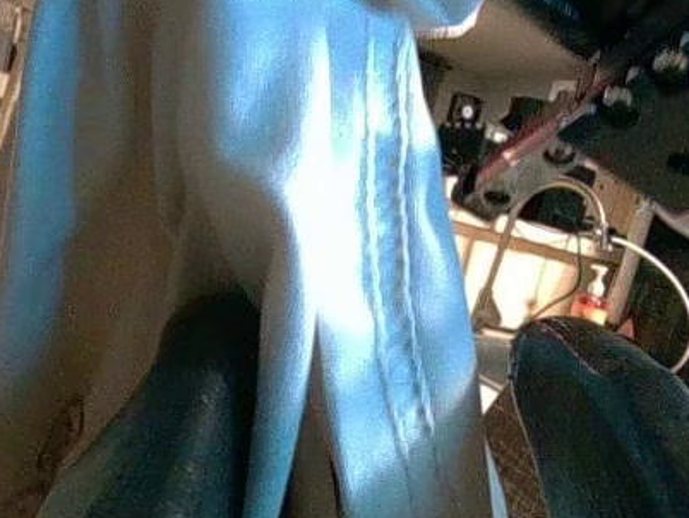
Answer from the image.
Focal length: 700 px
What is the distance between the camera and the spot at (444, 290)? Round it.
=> 9 cm
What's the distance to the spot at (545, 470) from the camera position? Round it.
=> 9 cm
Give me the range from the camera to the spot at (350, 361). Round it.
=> 8 cm
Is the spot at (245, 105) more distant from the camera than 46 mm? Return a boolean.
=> True
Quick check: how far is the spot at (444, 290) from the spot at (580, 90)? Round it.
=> 5 cm
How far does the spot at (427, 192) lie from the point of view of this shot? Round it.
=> 9 cm
